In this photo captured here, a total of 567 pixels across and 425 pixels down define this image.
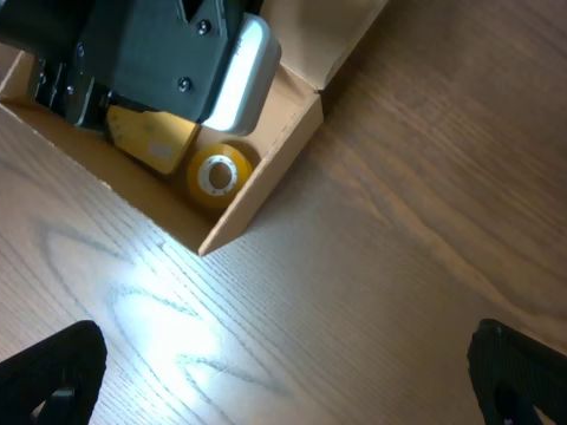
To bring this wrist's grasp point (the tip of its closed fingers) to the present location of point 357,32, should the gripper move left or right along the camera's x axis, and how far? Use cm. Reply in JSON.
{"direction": "right", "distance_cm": 4.5}

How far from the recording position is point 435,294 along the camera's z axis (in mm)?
335

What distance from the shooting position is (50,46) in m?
0.148

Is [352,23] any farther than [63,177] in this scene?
No

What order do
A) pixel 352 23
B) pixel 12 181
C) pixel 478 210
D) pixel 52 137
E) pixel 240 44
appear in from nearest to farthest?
pixel 240 44, pixel 352 23, pixel 52 137, pixel 478 210, pixel 12 181

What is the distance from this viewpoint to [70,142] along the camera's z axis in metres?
0.294

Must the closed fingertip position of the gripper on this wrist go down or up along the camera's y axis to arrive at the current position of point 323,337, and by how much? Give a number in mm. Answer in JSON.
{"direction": "down", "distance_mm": 80}

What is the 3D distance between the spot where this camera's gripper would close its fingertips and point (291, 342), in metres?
0.274

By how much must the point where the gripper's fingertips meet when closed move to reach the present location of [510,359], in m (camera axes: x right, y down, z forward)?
(0.046, -0.005, -0.019)

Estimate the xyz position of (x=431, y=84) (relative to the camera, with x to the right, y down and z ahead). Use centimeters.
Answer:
(12.6, -10.9, 32.4)

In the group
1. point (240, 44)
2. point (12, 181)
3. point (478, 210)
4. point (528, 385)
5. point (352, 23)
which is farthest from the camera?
point (12, 181)

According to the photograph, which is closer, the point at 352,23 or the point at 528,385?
the point at 528,385

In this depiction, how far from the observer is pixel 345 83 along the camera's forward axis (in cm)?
33.3

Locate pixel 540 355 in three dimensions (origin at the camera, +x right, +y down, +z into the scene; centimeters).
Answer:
(4.9, 2.7, 7.3)

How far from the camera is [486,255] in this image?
12.87 inches

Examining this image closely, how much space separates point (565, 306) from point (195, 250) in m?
0.307

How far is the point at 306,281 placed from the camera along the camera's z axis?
35.0 cm

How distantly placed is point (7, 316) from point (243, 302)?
25.5cm

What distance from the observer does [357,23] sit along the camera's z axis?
8.99 inches

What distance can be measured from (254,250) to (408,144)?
165mm

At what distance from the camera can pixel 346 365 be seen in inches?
13.77

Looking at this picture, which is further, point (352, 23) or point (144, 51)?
point (352, 23)

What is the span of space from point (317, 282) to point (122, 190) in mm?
182

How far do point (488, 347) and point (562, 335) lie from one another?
12.35 inches

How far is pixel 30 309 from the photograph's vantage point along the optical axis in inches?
15.40

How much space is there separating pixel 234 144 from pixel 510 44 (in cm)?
24.6

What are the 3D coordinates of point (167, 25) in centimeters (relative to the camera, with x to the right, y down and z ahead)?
(-4.0, -6.5, 13.1)
